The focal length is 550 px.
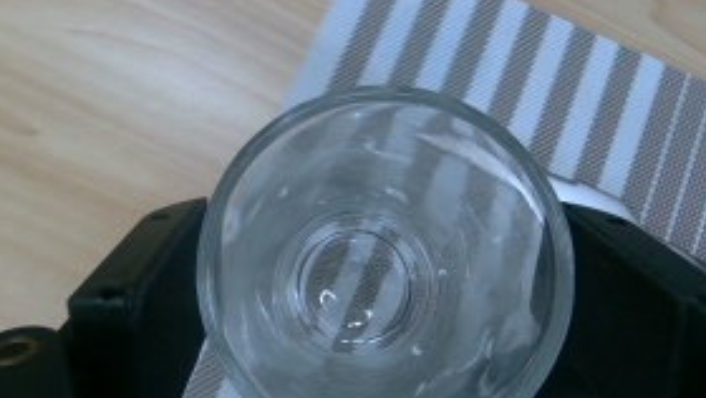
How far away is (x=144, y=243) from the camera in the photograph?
0.272ft

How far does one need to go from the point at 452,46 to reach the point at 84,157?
16.6cm

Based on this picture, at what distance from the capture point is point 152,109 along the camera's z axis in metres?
0.227

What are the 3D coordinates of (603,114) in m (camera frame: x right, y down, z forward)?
(0.112, -0.038, 0.251)

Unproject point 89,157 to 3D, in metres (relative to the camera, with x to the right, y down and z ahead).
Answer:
(-0.109, -0.017, 0.220)

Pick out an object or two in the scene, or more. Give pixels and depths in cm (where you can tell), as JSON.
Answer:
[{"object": "glass", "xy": [384, 273]}, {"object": "striped mat", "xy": [598, 102], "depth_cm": 25.2}]

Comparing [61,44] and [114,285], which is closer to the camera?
[114,285]

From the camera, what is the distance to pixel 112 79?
0.228 metres

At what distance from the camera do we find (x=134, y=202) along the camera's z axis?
21.8 centimetres

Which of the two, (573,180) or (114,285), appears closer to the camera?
(114,285)

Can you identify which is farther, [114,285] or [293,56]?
[293,56]

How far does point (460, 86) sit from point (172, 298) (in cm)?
19.2

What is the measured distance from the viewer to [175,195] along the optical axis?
0.221m

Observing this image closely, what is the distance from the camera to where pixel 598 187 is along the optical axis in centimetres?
24.3

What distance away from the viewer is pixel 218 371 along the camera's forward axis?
209 millimetres

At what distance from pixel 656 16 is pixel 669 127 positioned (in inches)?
2.13

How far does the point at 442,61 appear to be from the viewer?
24.7 centimetres

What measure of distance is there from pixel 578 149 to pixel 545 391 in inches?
4.13
